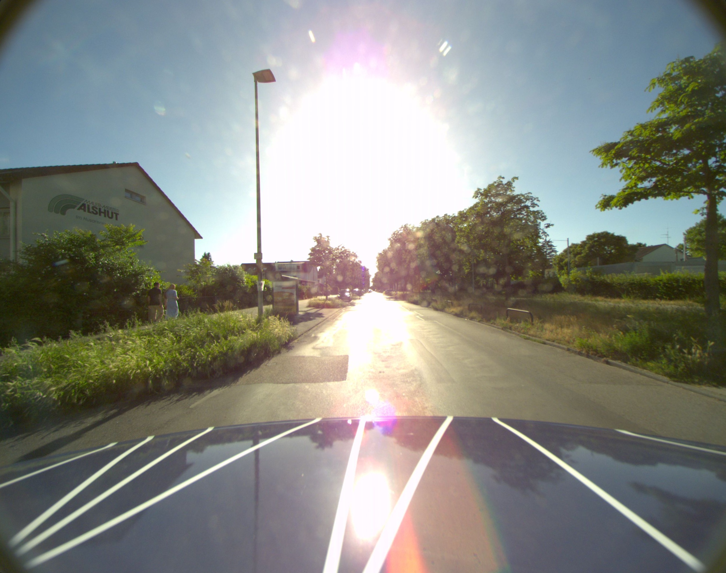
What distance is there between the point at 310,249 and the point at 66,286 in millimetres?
15938

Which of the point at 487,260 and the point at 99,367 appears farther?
the point at 487,260

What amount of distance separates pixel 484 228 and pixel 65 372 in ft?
49.1

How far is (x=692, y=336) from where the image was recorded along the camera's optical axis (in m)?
5.71

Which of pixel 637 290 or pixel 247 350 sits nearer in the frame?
pixel 247 350

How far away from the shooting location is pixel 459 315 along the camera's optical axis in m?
14.1

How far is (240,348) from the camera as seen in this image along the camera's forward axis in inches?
207

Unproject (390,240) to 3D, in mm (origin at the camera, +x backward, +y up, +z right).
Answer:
(-47976, 9157, 4944)

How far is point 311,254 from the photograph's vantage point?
21739 mm

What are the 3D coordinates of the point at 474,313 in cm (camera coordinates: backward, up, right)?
(-1306, -123, 566)

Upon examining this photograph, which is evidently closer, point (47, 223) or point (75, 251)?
point (75, 251)

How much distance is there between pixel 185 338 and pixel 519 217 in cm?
1460

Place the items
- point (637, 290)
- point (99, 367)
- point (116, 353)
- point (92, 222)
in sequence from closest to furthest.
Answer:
point (99, 367), point (116, 353), point (92, 222), point (637, 290)

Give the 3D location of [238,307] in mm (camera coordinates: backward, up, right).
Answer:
(-18071, -1261, -8953)

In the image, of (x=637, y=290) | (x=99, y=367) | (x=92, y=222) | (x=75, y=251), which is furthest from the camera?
(x=637, y=290)

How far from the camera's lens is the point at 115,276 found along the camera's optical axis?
9.09 meters

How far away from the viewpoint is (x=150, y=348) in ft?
18.3

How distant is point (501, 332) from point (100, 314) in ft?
46.1

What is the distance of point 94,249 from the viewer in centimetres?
889

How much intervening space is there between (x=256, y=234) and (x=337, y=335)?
433 cm

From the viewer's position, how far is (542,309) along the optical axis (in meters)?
12.3

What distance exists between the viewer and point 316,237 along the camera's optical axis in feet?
74.1

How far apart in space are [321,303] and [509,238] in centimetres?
1436
